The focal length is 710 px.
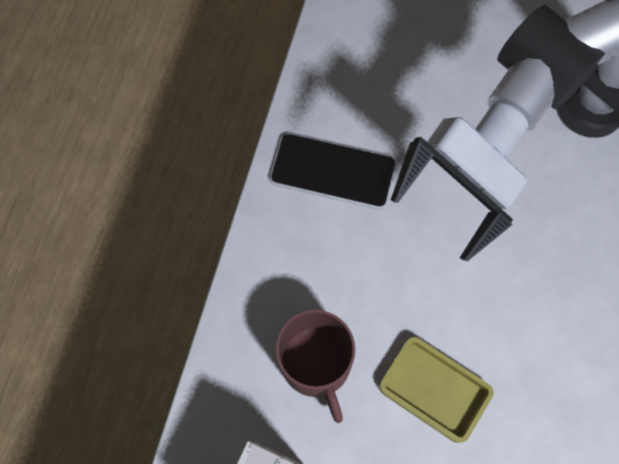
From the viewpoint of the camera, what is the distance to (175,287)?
1.517 metres

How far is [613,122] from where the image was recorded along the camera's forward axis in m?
0.914

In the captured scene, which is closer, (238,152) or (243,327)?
(243,327)

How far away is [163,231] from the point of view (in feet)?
5.103

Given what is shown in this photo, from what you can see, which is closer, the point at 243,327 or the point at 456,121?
the point at 456,121

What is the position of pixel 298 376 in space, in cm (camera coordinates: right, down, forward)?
(-1.3, 17.3, 85.1)

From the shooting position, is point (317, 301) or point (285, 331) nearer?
point (285, 331)

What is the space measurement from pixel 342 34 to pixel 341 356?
0.451 metres

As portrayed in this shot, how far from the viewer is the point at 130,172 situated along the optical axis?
1.599 meters

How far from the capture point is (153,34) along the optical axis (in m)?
1.708

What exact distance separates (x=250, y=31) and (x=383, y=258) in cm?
98.7

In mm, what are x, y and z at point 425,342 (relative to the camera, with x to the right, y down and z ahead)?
(137, 132, 843)

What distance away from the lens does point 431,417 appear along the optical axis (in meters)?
0.836

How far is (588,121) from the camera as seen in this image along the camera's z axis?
3.002 feet

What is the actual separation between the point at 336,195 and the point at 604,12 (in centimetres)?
38.6

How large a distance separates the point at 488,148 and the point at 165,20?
1.255 meters

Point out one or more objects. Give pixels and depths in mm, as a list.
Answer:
- tray [436, 390]: 846 mm
- mug [316, 356]: 858 mm

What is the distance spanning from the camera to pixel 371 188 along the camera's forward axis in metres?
0.919
